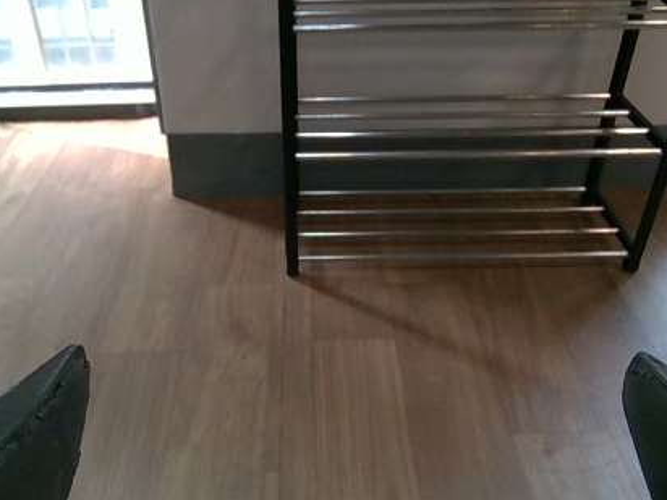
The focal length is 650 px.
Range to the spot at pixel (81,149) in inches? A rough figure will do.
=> 49
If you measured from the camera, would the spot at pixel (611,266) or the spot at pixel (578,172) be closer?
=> spot at pixel (611,266)
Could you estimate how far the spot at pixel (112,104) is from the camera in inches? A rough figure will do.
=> 53
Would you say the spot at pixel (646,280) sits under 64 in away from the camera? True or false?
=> true
